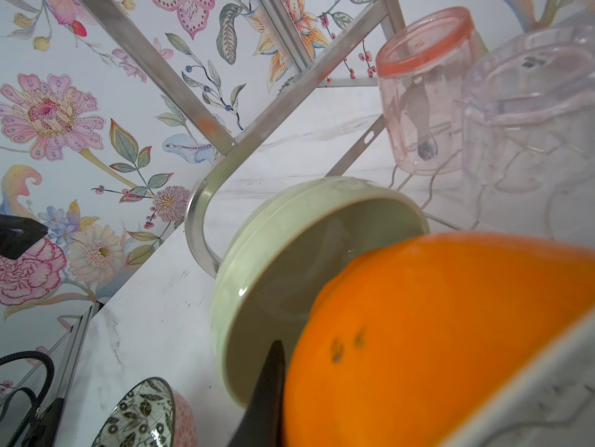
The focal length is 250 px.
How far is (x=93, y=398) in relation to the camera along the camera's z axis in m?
0.375

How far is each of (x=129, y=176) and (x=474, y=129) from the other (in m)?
0.625

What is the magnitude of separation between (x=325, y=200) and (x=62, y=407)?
576mm

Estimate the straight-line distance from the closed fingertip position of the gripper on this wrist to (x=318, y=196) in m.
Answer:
0.057

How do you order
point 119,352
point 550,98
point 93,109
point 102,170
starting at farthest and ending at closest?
point 102,170 > point 93,109 > point 119,352 > point 550,98

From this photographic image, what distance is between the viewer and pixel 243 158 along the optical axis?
0.167 metres

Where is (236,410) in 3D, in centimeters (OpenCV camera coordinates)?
(-5.6, 15.8, 23.5)

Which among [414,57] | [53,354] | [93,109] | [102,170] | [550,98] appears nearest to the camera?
[550,98]

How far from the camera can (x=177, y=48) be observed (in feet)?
1.623

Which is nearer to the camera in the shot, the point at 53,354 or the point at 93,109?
the point at 93,109

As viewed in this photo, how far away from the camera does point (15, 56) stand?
1.317ft

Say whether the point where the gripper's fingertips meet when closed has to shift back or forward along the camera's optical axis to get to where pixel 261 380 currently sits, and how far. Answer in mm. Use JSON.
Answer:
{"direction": "back", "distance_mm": 22}

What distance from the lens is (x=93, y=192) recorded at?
20.68 inches

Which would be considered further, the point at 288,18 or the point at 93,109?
the point at 288,18

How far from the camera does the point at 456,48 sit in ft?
0.427

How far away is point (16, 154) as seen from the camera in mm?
450

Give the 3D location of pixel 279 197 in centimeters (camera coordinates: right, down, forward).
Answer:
(-0.8, -1.1, 10.4)

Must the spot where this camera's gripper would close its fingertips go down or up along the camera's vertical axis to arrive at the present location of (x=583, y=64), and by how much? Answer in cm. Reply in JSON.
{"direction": "up", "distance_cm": 10.0}

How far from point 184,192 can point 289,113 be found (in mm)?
517

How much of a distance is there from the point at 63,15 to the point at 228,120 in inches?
12.32

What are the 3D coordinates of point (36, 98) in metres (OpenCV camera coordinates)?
(-0.465, -0.208, 0.433)

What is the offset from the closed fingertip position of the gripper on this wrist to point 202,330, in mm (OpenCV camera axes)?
(-119, 80, 226)

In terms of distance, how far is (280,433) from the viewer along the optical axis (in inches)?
2.48

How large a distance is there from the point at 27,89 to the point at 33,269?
33.7cm

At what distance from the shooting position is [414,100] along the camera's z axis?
15.4 centimetres

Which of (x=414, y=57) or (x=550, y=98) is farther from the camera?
(x=414, y=57)

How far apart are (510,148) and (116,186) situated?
654 mm
